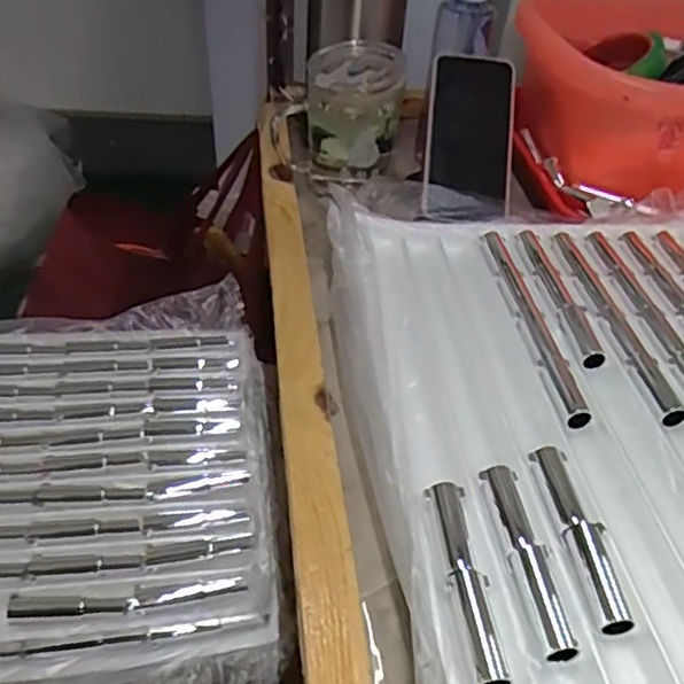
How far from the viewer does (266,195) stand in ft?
1.887

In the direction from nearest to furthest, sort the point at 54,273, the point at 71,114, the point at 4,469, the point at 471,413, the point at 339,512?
the point at 339,512, the point at 471,413, the point at 4,469, the point at 54,273, the point at 71,114

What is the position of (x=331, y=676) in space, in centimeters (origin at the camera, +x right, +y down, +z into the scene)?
(-0.5, 14.3, 28.8)

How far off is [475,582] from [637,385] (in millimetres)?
186

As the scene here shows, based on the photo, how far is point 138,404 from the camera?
59.9 centimetres

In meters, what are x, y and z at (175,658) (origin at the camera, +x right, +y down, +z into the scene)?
(-0.115, 0.217, 0.463)

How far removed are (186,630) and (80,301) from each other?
56.0 cm

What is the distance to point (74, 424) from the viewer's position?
57.1cm

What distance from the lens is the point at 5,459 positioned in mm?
538

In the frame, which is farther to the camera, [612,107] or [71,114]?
[71,114]

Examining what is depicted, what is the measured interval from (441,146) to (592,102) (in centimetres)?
13.2

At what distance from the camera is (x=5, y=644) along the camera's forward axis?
0.448 m

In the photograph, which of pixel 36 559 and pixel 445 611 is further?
pixel 36 559

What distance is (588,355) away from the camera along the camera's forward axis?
0.439 metres

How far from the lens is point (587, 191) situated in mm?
626

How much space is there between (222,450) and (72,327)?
217 millimetres

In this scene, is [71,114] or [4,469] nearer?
[4,469]

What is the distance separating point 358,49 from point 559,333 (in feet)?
1.055

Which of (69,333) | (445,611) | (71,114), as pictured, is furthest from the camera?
(71,114)

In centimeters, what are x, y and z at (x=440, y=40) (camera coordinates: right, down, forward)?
(9.4, -28.9, 64.7)

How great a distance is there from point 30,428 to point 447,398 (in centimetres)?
36.5

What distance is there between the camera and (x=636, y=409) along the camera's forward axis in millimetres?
410

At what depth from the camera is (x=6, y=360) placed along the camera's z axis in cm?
63.0
